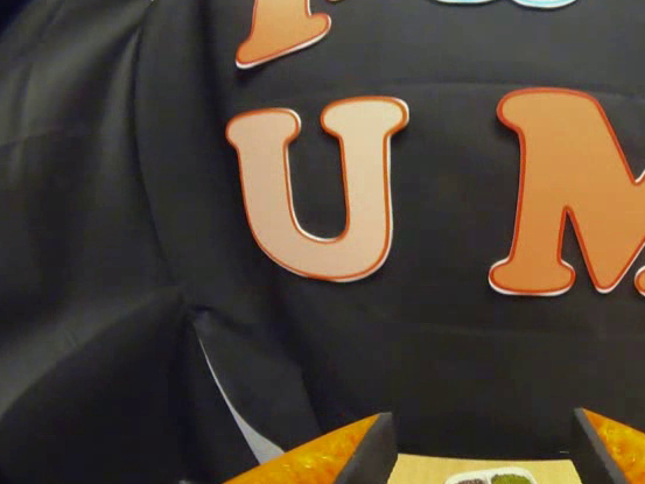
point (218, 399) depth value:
826 mm
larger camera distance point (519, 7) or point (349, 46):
point (349, 46)
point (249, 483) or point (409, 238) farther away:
point (409, 238)
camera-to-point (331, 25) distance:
466 mm
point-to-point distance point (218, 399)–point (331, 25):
885 mm
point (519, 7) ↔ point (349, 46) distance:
236 mm
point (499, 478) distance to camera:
471 mm
